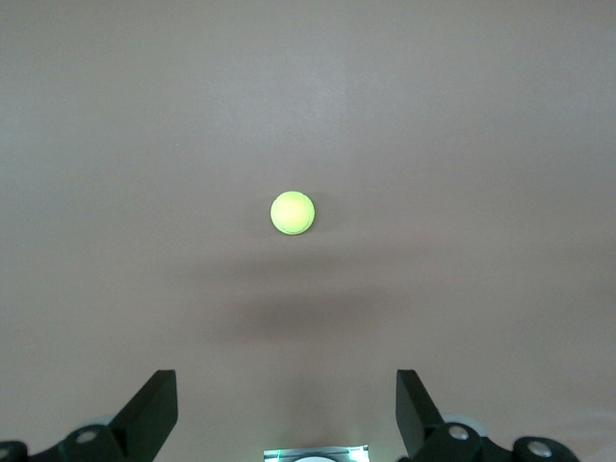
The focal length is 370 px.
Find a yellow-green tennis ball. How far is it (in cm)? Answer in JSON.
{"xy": [292, 207], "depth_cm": 54.1}
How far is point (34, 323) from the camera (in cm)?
62.7
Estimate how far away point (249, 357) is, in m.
0.640
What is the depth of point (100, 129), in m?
0.570
